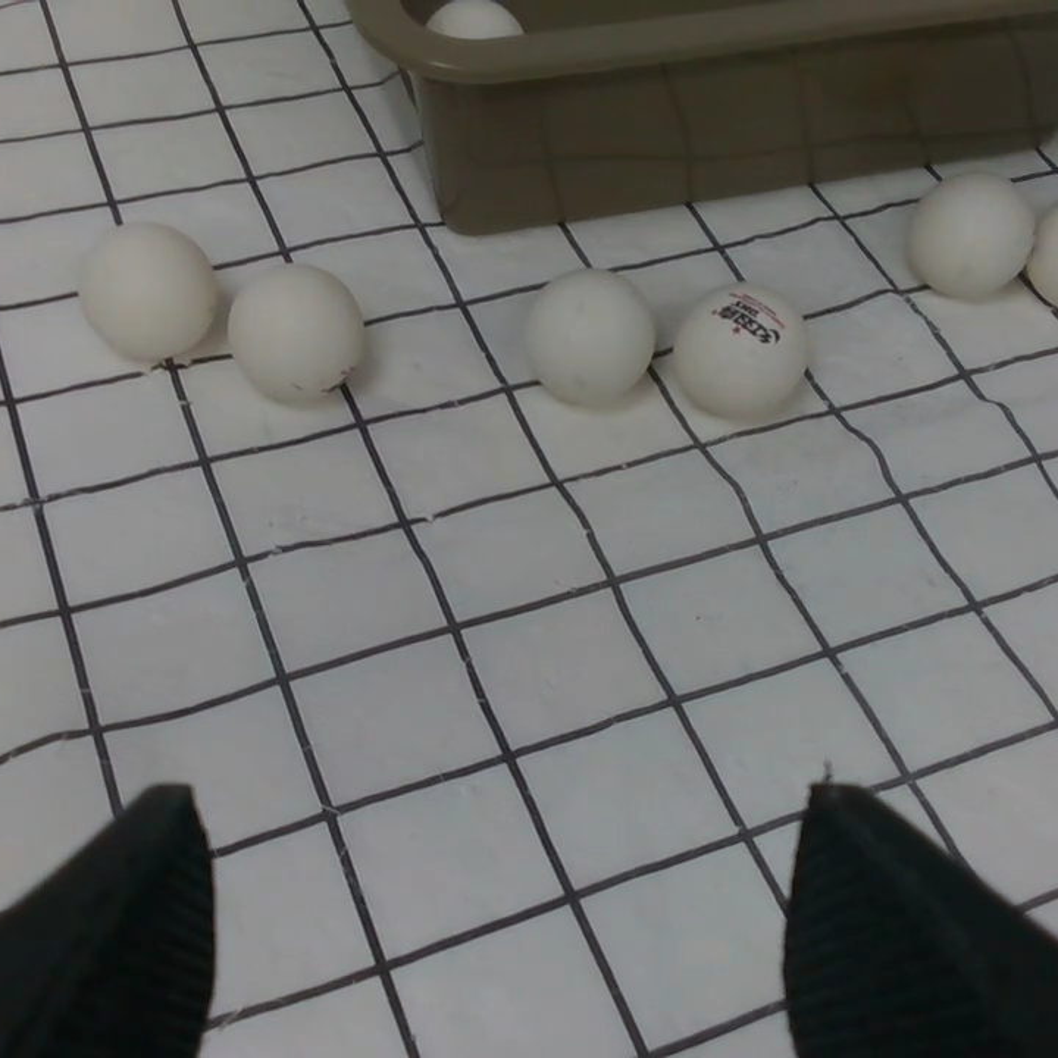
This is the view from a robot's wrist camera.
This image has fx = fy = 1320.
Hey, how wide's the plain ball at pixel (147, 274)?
41 millimetres
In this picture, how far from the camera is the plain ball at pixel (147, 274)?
393 millimetres
